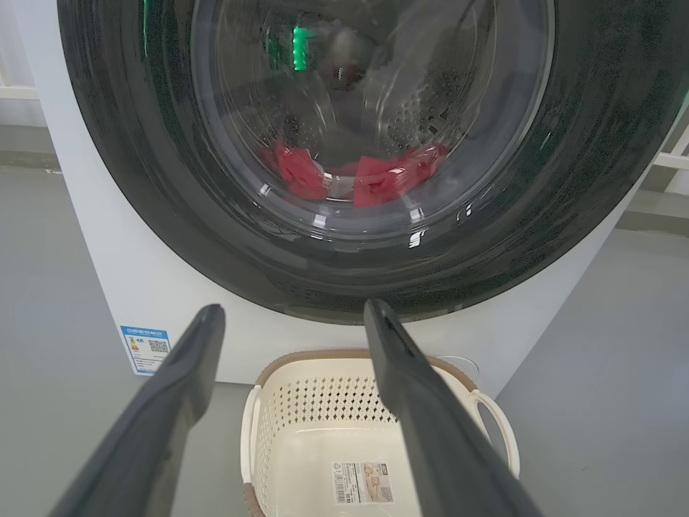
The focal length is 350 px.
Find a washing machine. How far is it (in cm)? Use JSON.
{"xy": [329, 153], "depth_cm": 39.7}
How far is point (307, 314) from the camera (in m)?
0.389
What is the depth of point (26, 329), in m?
0.618
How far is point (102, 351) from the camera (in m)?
0.594
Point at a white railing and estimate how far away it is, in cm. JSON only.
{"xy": [23, 92], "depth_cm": 93.8}
